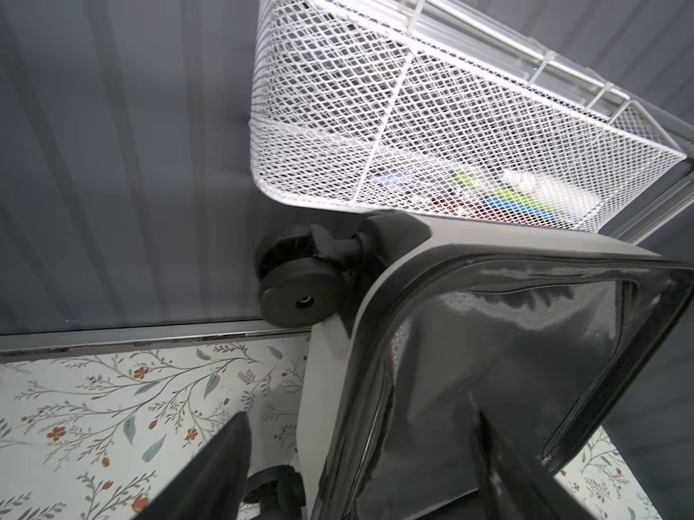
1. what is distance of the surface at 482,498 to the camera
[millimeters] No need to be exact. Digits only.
84
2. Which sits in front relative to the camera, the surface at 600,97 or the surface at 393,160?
surface at 393,160
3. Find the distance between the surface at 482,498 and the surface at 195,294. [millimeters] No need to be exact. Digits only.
453
